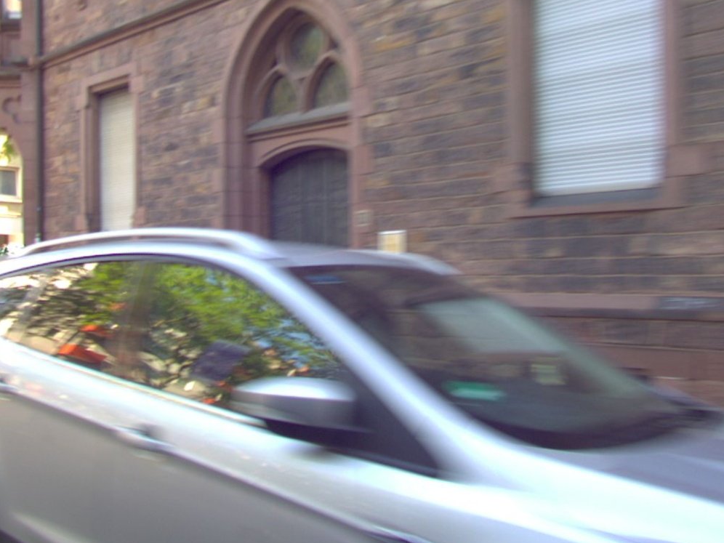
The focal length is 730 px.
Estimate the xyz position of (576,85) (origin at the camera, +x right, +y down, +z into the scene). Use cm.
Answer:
(174, -148, 611)

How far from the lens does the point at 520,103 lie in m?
6.16

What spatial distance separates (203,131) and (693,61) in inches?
205

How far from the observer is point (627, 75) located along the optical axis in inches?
233

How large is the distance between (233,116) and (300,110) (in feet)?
2.64

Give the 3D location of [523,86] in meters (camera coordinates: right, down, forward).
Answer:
(1.33, -1.49, 6.18)

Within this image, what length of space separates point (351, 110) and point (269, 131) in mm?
1272

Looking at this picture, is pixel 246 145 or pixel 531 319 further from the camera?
pixel 246 145

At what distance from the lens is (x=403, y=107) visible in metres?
6.85

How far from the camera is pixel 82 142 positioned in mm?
9963

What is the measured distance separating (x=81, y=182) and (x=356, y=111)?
4827 millimetres

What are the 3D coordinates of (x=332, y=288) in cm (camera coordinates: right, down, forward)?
(-9, 5, 209)

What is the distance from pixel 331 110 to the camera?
7.66 m

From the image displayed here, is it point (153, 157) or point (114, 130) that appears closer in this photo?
point (153, 157)

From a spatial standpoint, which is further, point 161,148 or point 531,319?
point 161,148

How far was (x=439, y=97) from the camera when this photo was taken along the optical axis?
21.9 feet

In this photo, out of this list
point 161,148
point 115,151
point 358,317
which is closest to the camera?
point 358,317

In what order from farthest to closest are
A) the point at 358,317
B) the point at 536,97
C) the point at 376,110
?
the point at 376,110
the point at 536,97
the point at 358,317

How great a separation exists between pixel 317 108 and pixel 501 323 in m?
5.52

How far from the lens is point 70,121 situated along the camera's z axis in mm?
10216

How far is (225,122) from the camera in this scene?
8.30 metres

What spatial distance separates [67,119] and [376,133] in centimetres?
550

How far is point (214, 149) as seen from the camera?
329 inches
